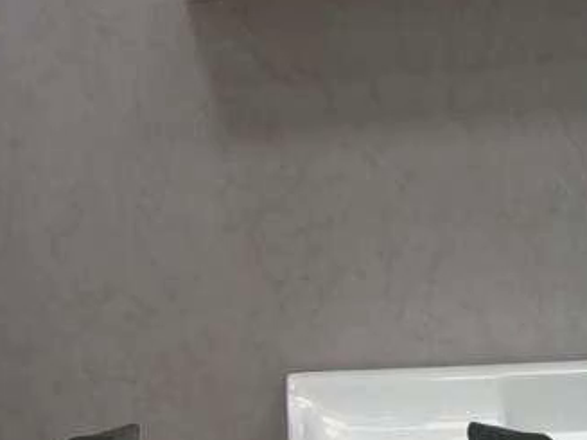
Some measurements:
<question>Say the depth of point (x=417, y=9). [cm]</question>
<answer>65.5 centimetres</answer>
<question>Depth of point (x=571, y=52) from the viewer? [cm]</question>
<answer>66.4 centimetres</answer>
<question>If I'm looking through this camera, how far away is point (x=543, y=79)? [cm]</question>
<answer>66.8 centimetres</answer>
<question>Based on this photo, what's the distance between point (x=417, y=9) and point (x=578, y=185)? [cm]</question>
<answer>22.6 centimetres</answer>
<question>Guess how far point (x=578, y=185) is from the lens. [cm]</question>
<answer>68.7 centimetres</answer>
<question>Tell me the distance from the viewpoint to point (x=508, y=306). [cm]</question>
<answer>70.9 centimetres</answer>
